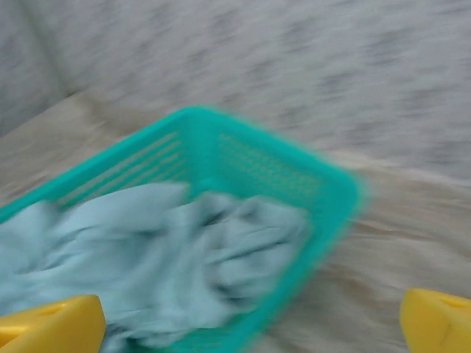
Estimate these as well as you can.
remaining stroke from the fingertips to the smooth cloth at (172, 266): 0.187 metres.
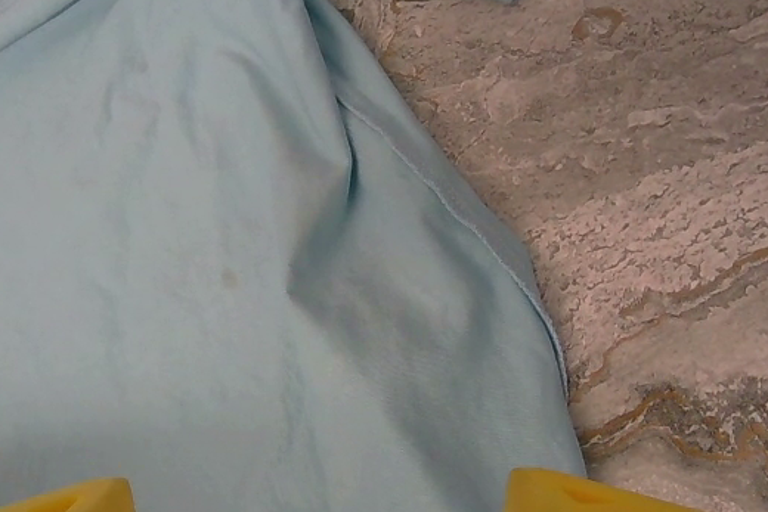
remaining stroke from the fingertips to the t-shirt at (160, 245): 0.176 metres.
